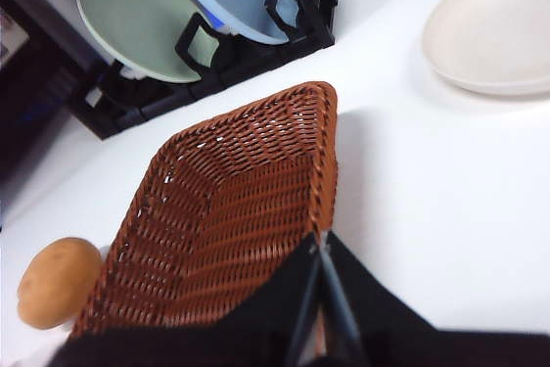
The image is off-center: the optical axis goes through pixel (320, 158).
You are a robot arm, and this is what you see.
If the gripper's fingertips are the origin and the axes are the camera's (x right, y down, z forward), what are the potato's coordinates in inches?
[-9.0, 3.2, 9.9]
